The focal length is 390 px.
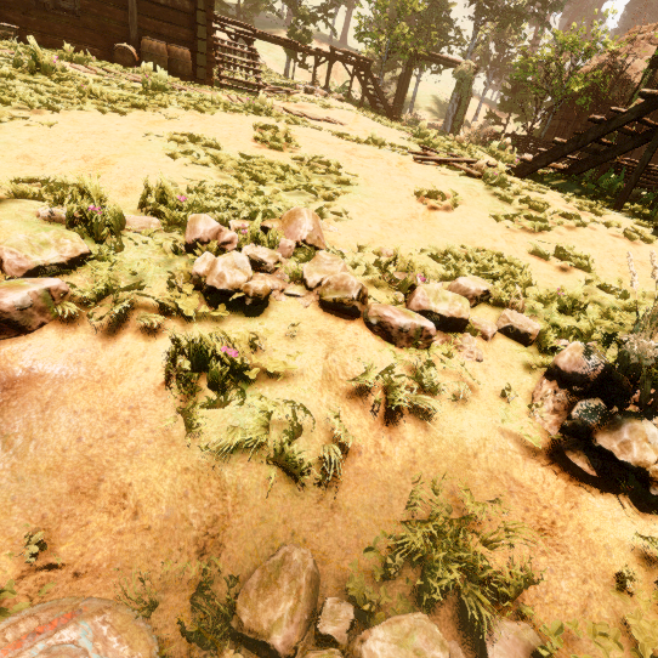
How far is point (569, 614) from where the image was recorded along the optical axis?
2147 millimetres

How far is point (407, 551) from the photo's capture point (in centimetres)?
242

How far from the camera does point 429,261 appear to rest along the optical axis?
14.9 ft

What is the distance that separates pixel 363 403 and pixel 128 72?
12.3 m

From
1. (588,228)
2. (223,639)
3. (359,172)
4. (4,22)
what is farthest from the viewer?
(4,22)

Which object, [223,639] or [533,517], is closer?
[223,639]

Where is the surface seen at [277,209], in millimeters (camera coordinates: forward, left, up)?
(4758, 610, 1437)

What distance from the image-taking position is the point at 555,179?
8.65m

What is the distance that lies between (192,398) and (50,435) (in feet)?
2.68

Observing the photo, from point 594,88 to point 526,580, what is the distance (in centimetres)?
1930

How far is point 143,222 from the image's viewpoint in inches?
151

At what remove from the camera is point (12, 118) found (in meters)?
5.49

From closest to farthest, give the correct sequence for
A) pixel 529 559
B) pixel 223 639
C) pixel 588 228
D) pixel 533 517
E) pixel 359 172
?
pixel 223 639, pixel 529 559, pixel 533 517, pixel 588 228, pixel 359 172

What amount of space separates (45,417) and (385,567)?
2.25 meters

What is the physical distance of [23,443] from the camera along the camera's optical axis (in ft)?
7.63

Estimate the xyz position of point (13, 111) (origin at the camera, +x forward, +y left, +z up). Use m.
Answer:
(5.74, 4.41, 3.05)

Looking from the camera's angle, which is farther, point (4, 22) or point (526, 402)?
point (4, 22)

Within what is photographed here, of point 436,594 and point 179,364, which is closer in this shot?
point 436,594

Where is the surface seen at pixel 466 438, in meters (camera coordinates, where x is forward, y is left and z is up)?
(2.88, -1.05, -0.83)

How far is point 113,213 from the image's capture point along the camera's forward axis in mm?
3533

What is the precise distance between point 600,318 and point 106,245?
491 centimetres

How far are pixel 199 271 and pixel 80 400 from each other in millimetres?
1276

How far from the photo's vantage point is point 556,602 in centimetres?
219
